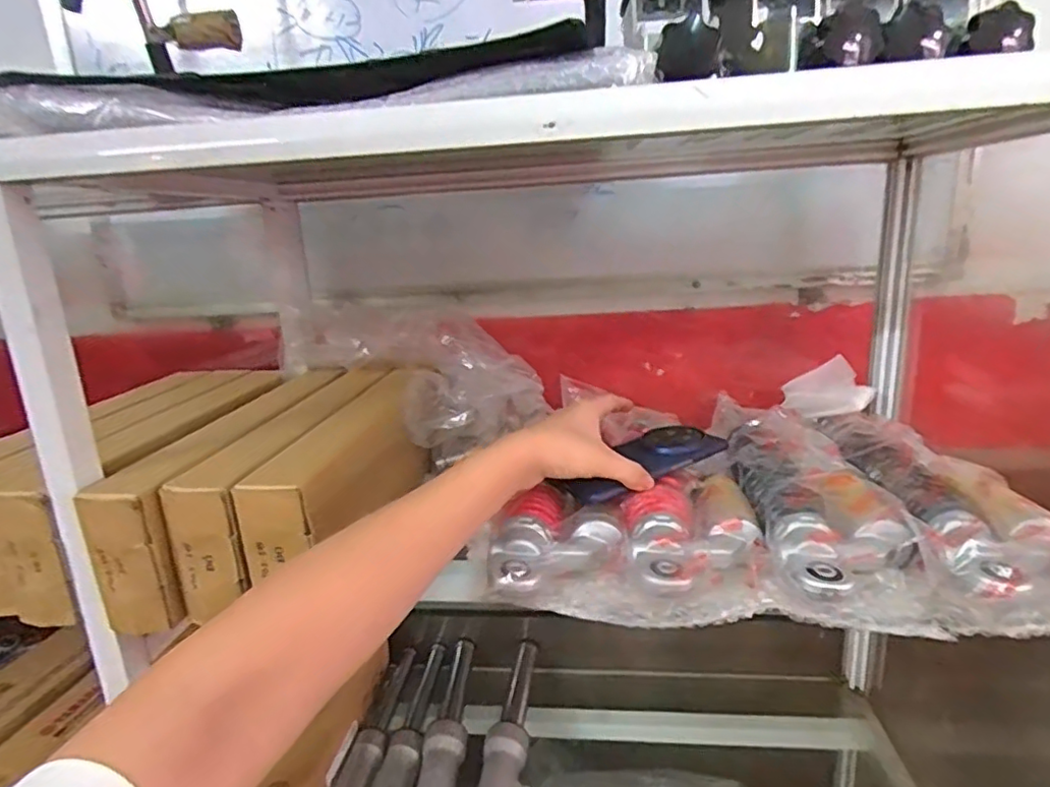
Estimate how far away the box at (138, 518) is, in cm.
61.5
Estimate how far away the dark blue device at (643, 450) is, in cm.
55.3
